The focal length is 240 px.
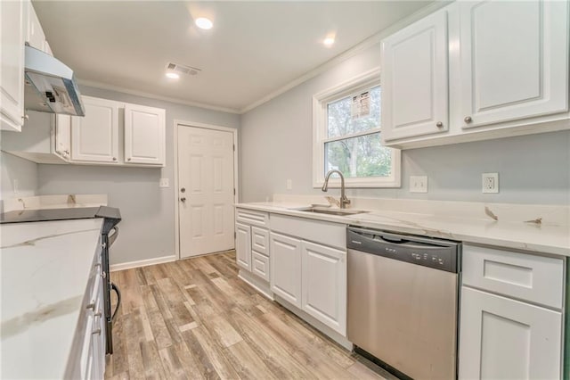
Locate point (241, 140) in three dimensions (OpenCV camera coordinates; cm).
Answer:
(-75, -86, 422)

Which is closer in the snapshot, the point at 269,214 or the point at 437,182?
the point at 437,182

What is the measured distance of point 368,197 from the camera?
218cm

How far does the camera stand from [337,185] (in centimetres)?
247

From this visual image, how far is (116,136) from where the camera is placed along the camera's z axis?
2.91 metres

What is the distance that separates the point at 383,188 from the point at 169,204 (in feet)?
9.65

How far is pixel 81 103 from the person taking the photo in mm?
1670

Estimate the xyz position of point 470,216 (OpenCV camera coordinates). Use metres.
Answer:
(1.20, 0.17, 1.57)

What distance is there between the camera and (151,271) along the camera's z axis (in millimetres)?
3135

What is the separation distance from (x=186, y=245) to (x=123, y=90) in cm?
229

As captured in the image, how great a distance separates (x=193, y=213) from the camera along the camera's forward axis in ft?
12.3

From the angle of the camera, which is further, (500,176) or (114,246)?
(114,246)

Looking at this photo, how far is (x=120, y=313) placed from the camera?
2109 mm

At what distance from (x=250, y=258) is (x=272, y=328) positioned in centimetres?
83

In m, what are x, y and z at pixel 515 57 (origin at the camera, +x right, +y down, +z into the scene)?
(1.12, -0.64, 1.19)

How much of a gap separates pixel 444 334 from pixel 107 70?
147 inches

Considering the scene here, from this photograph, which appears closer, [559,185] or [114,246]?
[559,185]

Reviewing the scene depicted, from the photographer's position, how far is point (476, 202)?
1.56m

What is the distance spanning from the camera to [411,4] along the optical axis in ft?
5.75

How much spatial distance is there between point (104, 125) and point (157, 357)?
2546 millimetres

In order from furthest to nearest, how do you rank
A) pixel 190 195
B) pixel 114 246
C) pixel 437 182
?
1. pixel 190 195
2. pixel 114 246
3. pixel 437 182

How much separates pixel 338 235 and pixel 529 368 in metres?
0.99

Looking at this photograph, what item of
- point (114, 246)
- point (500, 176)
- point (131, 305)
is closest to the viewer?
point (500, 176)
